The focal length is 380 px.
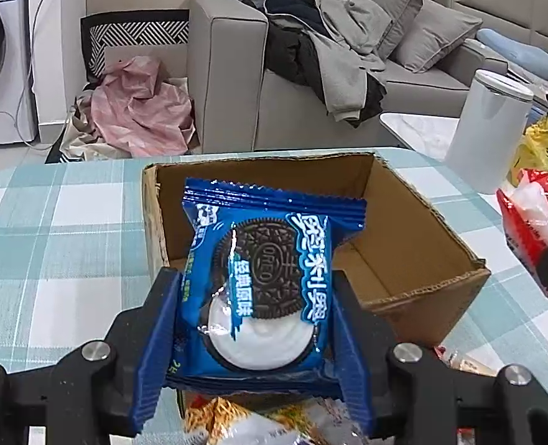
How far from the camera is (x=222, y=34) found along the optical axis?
1.281 m

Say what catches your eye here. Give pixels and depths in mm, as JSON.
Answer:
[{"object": "blue Oreo packet", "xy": [263, 281], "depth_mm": 107}, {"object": "white bin", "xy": [490, 129], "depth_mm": 729}, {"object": "open cardboard box", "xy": [412, 263], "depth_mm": 332}, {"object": "grey sofa", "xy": [292, 113], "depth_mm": 1607}, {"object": "teal checked tablecloth", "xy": [27, 238], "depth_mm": 366}]

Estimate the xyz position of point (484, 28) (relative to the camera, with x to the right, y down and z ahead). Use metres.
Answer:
(1.484, -1.281, 2.097)

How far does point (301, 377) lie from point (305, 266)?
33mm

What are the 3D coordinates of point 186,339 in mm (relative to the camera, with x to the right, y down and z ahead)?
(-24, 33, 102)

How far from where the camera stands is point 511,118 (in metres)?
0.693

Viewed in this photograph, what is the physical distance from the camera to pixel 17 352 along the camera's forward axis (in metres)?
0.260

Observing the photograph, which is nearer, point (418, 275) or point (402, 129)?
point (418, 275)

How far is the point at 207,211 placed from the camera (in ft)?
0.387

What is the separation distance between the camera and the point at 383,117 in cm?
116.2

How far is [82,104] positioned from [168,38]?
649 mm

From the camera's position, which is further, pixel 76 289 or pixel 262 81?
pixel 262 81

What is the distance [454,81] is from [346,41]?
2.195 feet

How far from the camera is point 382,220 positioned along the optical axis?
0.369 m

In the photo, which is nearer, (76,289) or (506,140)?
(76,289)

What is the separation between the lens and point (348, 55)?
146.3 centimetres

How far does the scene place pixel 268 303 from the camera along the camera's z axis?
0.341 feet

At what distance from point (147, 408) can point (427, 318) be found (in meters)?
0.226
